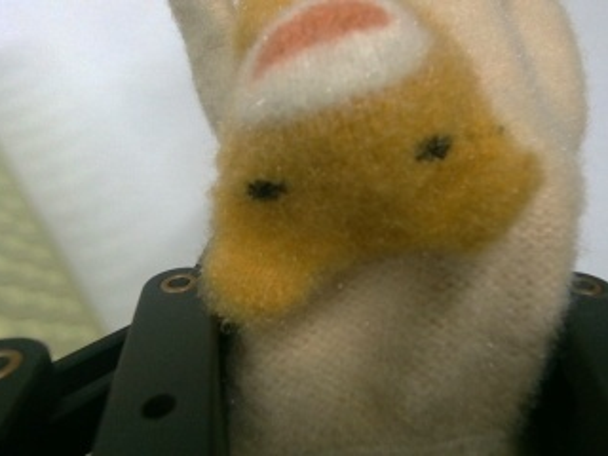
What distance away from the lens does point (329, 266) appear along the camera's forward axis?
0.064 m

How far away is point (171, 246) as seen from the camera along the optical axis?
8.26 inches

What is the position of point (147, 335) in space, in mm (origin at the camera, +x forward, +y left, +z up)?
(69, 26, -18)

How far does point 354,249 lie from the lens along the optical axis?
0.204ft

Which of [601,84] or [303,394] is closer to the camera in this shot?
[303,394]

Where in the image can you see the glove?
(375, 179)

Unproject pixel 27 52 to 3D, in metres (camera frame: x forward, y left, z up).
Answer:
(0.247, 0.159, 0.102)

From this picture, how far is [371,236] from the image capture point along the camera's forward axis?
60 mm

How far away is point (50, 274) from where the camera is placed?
192mm

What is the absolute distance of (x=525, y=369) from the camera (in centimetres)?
6.4

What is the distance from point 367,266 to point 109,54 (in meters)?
0.242

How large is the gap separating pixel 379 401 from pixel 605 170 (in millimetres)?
207

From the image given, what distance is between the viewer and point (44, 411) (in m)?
0.064

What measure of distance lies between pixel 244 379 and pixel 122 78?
0.222 m

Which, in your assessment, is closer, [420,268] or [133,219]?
[420,268]

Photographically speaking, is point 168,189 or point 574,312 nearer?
point 574,312

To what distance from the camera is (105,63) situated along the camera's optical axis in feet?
0.794

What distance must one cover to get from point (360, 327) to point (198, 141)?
18.3cm
